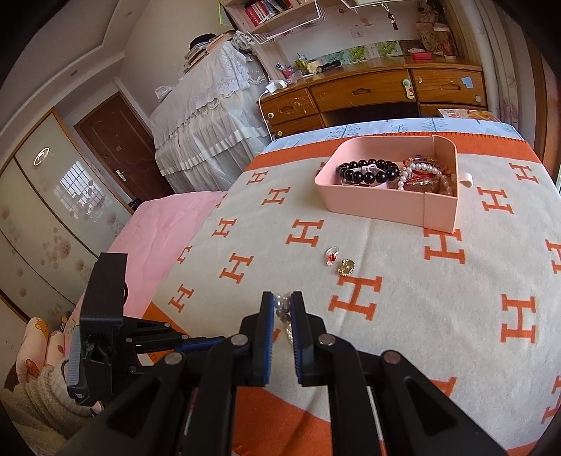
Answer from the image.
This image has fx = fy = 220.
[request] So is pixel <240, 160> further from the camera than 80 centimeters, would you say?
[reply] Yep.
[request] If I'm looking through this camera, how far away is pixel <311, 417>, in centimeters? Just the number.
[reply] 13
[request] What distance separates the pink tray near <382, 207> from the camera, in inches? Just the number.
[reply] 9
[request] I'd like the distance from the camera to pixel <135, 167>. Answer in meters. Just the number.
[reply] 2.55
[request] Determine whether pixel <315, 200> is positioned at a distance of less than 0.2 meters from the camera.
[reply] Nope.
